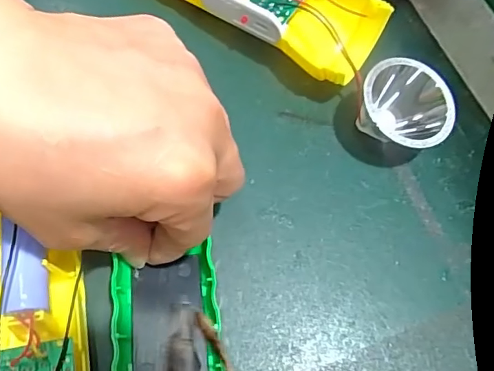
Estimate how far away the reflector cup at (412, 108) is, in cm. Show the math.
Edge pixels: (357, 117), (456, 116)
True size ≈ 4.8 cm
Size in pixels = √((456 - 357)² + (117 - 116)²) = 99 px
Focal length ≈ 480 px
Distance = focal length · true size / size in pixels = 480 · 4.8 / 99 = 23.3 cm
